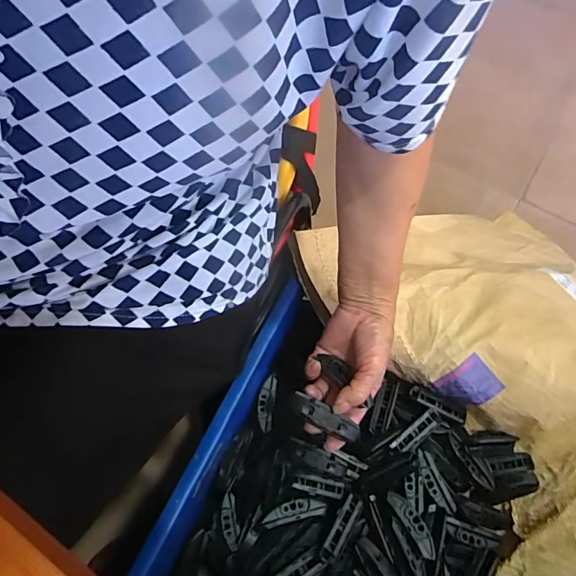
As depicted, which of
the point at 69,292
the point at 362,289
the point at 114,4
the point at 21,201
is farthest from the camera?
the point at 362,289

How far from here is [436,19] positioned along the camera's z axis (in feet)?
0.636

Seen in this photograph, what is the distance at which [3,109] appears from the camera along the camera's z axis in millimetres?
190

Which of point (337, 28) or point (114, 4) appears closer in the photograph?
point (114, 4)

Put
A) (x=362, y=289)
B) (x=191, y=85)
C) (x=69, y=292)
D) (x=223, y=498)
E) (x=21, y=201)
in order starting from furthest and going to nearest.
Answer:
(x=223, y=498), (x=362, y=289), (x=69, y=292), (x=21, y=201), (x=191, y=85)

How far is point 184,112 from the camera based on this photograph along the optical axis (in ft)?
0.677

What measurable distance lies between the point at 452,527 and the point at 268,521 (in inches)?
7.94

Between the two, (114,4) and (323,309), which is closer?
(114,4)

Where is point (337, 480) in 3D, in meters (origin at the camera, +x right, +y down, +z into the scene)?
(0.056, 0.218, 0.498)

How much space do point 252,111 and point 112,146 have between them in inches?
2.81

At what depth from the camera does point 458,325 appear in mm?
522

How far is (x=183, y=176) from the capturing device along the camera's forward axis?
0.249m

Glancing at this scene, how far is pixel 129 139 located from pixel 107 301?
0.423 ft

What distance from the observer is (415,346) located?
1.683 feet

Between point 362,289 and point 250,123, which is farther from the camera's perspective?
point 362,289

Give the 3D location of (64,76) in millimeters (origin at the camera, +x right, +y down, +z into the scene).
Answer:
(-93, -88, 183)

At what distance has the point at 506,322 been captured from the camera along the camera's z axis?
1.718ft

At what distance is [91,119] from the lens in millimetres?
202

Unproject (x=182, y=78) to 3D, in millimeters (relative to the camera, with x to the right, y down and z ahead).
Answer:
(-46, -91, 191)

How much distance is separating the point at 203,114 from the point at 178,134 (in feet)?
0.057

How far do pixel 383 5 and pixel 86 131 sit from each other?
0.475 ft

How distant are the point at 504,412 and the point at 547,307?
0.493ft

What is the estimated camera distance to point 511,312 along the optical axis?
538 mm
